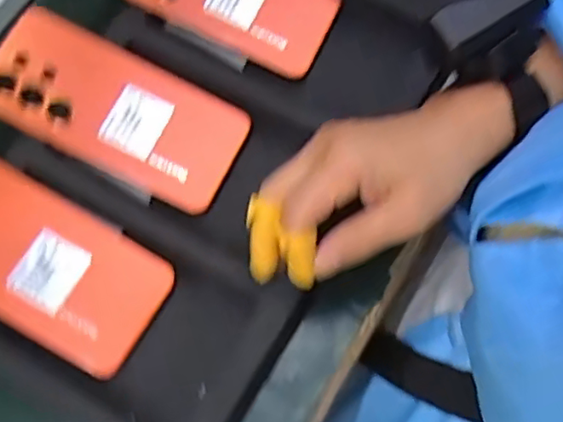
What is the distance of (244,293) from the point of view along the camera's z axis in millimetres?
377

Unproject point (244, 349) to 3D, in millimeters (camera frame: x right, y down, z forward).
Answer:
(-21, 84, 363)

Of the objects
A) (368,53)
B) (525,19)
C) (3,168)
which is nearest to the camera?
(525,19)

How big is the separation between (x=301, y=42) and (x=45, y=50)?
17.7 cm

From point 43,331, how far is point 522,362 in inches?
10.84

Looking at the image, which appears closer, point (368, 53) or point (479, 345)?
point (479, 345)

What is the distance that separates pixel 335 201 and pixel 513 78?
0.411 ft

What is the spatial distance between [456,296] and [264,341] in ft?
0.50

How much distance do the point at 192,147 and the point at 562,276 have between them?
25.8 cm

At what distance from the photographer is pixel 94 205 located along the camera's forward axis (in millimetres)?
412

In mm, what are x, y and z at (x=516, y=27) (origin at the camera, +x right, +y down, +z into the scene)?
(133, -102, 355)

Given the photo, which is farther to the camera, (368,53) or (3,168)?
(368,53)

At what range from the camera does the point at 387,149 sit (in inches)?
13.11

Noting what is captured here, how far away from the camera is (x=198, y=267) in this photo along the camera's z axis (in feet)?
1.29

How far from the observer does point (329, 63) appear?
0.46 m

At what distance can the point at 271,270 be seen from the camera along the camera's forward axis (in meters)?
0.36

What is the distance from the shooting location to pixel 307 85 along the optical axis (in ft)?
1.50

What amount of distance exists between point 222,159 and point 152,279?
9.6 centimetres

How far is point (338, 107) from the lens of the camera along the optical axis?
44.3 centimetres

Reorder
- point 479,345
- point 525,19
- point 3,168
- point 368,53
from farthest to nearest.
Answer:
1. point 368,53
2. point 3,168
3. point 525,19
4. point 479,345

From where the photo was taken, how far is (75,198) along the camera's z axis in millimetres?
411

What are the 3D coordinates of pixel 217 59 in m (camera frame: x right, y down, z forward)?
(-0.046, -0.109, 0.465)

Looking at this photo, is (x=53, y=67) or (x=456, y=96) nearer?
(x=456, y=96)
